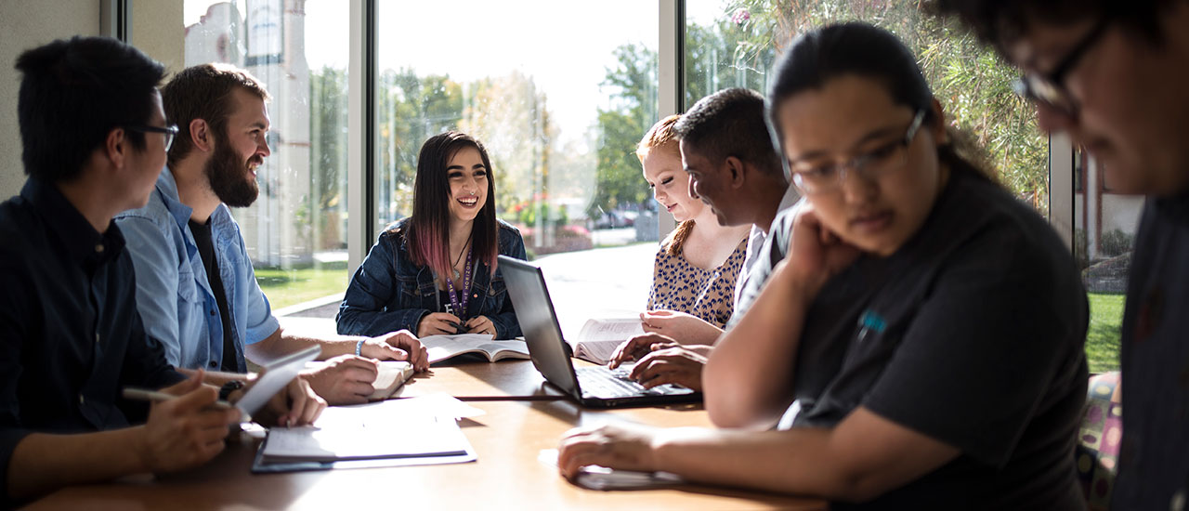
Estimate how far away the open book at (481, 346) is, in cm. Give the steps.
Edges: (426, 350), (527, 347)
Real size ≈ 30.2 cm
Size in the image = sqrt((527 - 426)^2 + (350 - 347)^2) = 101 px
Focal length ≈ 850 px
Depth = focal length * real size / size in the image = 850 * 30.2 / 101 = 254.2 cm
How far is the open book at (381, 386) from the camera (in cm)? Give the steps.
Edges: (302, 374), (413, 372)
Real size ≈ 26.7 cm
Size in the image = sqrt((413 - 302)^2 + (374 - 372)^2) = 111 px
Depth = focal length * real size / size in the image = 850 * 26.7 / 111 = 204.5 cm
